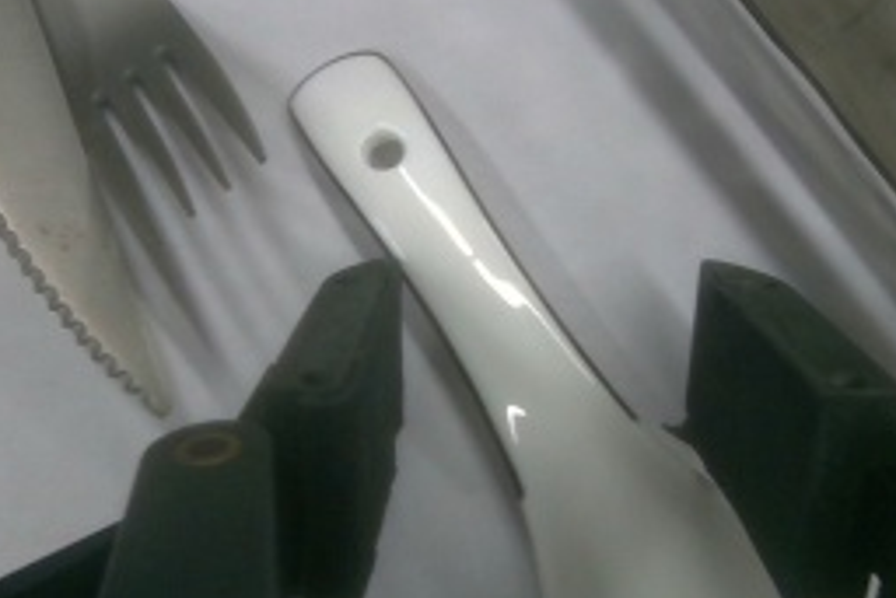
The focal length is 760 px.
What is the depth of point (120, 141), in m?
0.115
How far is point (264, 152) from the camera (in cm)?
11.9
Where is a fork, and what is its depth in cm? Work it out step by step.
Position in the image: (141, 75)
Endpoints: (59, 71), (171, 7)
Size in pixels = sqrt((171 - 59)^2 + (71 - 7)^2) = 129 px
Physical size ≈ 1.9 cm
Distance = focal length * physical size / size in pixels = 760 * 1.9 / 129 = 11.2 cm
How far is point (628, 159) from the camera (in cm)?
12.0
